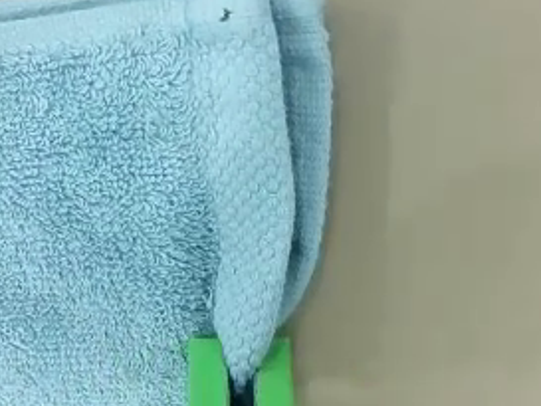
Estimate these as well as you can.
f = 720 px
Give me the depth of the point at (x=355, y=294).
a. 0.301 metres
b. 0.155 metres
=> b. 0.155 metres
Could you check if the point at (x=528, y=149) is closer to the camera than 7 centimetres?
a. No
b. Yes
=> a. No
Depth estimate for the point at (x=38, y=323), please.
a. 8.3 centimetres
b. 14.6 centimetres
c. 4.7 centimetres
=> b. 14.6 centimetres
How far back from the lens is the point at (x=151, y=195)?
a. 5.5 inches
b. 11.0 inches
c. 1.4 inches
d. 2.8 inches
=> a. 5.5 inches
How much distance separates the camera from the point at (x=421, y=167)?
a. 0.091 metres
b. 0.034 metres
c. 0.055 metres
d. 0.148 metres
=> d. 0.148 metres
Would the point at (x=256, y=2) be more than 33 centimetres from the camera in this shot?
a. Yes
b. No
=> b. No
